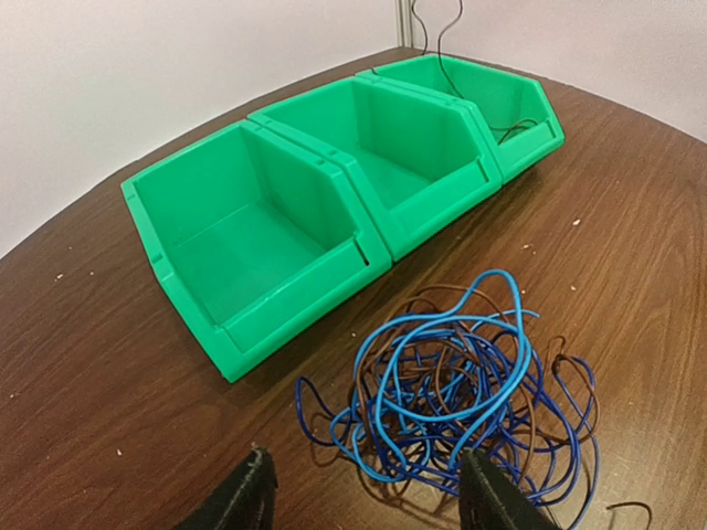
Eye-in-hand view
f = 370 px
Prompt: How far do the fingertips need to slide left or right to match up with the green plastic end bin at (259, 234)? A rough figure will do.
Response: That's 0.09 m left.

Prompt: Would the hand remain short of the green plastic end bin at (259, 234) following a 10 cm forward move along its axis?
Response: yes

